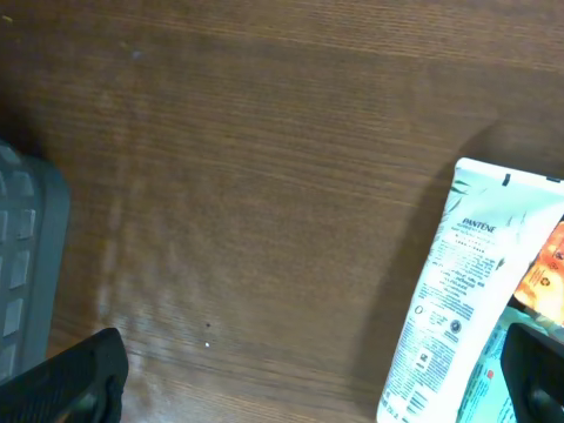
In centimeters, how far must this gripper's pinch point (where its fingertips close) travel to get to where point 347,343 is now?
20.7

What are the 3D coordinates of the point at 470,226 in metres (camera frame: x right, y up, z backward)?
(0.118, -0.009, -0.228)

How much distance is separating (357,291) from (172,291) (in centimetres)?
15.2

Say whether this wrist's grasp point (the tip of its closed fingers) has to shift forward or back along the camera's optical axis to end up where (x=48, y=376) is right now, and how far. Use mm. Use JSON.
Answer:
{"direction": "back", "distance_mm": 21}

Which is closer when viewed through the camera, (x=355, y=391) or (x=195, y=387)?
(x=355, y=391)

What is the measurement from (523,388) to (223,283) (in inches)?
9.88

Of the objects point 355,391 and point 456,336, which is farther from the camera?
point 355,391

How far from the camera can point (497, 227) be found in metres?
0.216

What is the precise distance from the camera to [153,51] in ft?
1.053

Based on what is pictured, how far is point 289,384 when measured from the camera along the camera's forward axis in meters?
0.299

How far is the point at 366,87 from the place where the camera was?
0.276 m

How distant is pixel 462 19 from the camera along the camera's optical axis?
25.6cm

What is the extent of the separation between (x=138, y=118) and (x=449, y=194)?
0.253 metres

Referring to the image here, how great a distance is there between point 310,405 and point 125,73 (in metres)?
0.308

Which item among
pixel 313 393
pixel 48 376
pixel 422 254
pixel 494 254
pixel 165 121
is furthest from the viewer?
pixel 165 121

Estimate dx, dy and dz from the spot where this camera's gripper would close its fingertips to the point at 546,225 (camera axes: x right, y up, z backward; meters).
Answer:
(0.141, 0.026, -0.106)

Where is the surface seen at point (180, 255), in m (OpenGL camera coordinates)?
(-0.082, -0.036, -0.320)

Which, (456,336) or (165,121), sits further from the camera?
(165,121)

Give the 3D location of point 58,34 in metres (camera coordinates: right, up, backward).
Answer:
(-0.191, 0.152, -0.344)

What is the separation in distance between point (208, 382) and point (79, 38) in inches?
12.16

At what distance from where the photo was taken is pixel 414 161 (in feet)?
0.881

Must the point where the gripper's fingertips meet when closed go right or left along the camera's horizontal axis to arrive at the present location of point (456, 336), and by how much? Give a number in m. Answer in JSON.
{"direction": "right", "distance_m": 0.096}

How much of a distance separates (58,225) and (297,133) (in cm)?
21.4

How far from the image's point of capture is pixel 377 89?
0.898 feet

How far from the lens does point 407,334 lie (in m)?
0.246

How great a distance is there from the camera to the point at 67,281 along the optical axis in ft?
1.145

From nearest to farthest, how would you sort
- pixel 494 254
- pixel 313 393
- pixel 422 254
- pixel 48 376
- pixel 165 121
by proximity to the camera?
pixel 48 376 → pixel 494 254 → pixel 422 254 → pixel 313 393 → pixel 165 121
